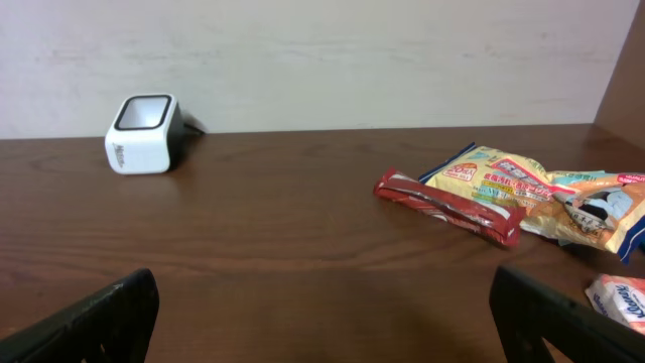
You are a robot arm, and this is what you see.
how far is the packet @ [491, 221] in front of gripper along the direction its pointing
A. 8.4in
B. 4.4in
A.

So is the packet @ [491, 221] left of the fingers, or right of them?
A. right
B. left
A.

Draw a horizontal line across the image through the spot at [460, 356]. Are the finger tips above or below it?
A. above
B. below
A.

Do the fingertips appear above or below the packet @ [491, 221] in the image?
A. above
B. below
B.

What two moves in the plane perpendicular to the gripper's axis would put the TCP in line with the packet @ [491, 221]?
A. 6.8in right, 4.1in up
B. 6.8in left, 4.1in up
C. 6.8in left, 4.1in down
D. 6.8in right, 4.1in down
D.

